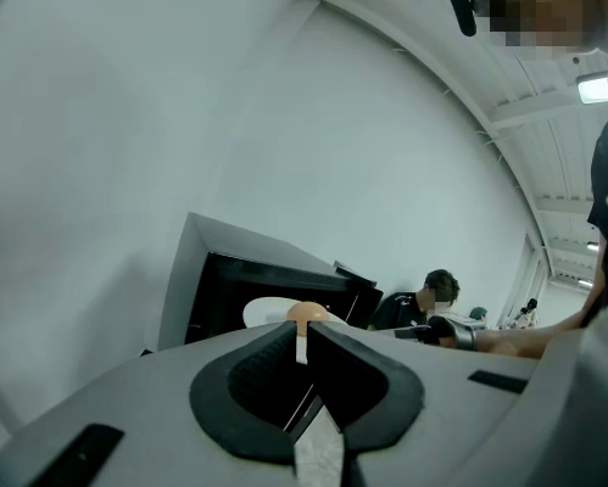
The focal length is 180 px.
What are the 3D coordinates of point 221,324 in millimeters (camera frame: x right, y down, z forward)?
(-119, 119, 244)

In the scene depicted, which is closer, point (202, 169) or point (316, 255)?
point (202, 169)

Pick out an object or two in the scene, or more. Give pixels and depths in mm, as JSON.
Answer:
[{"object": "fridge", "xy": [240, 286], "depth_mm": 247}]

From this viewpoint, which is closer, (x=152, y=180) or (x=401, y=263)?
(x=152, y=180)

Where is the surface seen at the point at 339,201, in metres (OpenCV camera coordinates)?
(0.201, -0.238, 1.012)

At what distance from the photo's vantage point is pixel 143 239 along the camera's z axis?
0.75 m

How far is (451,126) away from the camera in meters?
1.13

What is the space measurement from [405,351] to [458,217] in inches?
69.45

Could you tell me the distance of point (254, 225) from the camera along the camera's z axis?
3.032ft

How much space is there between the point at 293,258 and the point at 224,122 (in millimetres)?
829

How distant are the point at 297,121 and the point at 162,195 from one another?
0.80m

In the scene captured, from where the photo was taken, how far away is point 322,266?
0.46 metres

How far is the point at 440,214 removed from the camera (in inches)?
47.89

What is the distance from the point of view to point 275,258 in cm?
32.4

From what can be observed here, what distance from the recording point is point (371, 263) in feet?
3.70

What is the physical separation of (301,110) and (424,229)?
1.15 meters

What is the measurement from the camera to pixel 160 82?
607 millimetres

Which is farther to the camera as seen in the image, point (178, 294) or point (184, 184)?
point (184, 184)
